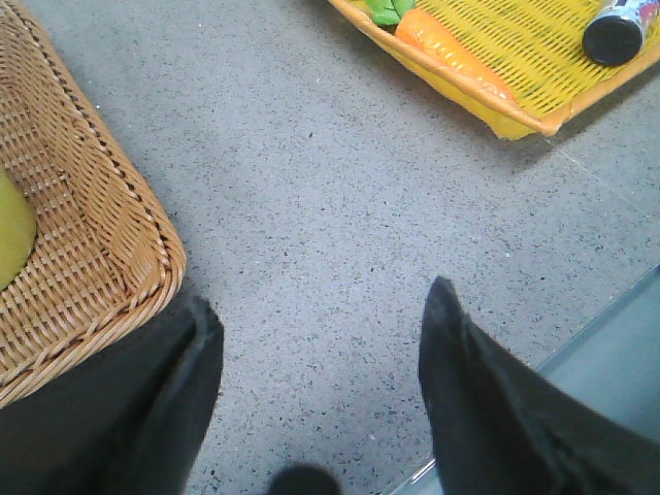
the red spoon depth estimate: Not in this picture.
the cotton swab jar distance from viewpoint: No cotton swab jar in this image.
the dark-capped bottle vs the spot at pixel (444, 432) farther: The dark-capped bottle.
